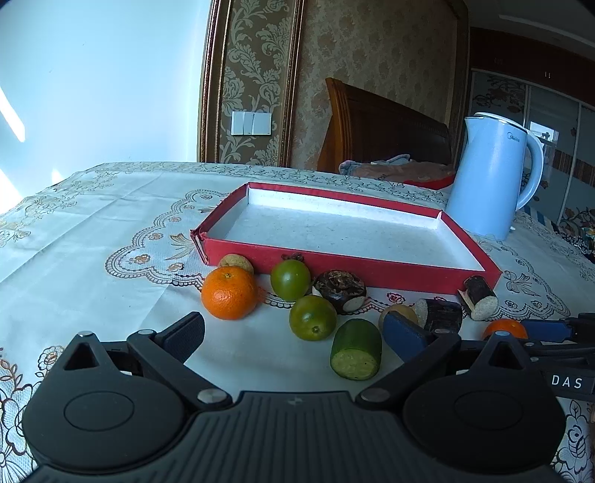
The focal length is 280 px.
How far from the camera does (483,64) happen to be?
238.3 centimetres

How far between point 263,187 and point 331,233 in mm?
130

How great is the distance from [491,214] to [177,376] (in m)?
0.55

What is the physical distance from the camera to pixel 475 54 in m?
2.40

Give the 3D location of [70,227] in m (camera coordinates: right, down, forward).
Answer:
(-0.315, -0.029, 0.299)

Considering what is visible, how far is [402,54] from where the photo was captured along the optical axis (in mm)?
1480

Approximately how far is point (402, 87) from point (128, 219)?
1.95 metres

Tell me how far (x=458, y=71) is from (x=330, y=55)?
2063mm

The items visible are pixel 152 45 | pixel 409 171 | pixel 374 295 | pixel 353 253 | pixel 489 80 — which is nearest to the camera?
pixel 374 295

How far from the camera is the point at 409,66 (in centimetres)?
158.5

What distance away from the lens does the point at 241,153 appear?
1006 millimetres

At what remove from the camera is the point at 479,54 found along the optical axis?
2.37 meters

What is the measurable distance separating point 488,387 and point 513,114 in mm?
3942

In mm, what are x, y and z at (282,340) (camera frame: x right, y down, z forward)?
(-8, 67, 194)

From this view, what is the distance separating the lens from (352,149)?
4.205 feet

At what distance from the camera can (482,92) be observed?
2583mm

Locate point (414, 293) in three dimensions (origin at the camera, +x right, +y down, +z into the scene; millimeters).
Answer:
(120, 46, 258)

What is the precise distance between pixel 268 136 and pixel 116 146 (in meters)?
0.59

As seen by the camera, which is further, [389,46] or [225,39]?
[389,46]

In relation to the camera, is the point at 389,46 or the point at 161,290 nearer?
the point at 161,290

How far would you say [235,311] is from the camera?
195 mm

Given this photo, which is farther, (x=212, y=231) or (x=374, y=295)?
(x=212, y=231)

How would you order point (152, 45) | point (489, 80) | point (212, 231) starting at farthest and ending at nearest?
point (489, 80), point (152, 45), point (212, 231)
